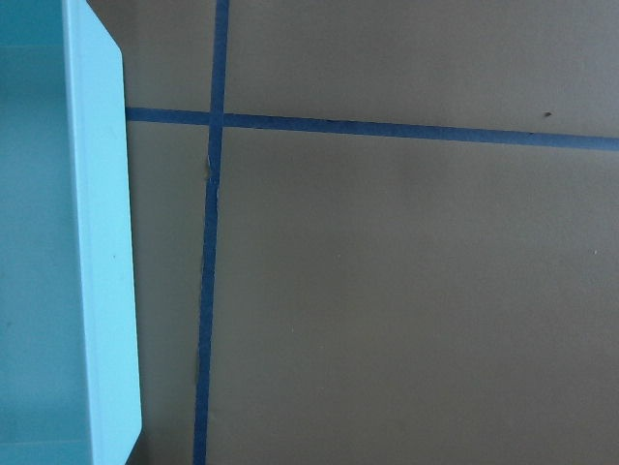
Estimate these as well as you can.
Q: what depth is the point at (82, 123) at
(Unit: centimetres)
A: About 25 centimetres
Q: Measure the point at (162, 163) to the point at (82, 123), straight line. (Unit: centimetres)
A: About 10 centimetres
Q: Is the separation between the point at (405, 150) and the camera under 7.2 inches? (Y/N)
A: N
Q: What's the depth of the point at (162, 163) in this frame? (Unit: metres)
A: About 0.34 metres
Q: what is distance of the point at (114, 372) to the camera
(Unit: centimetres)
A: About 29 centimetres
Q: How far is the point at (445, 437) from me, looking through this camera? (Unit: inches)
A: About 14 inches
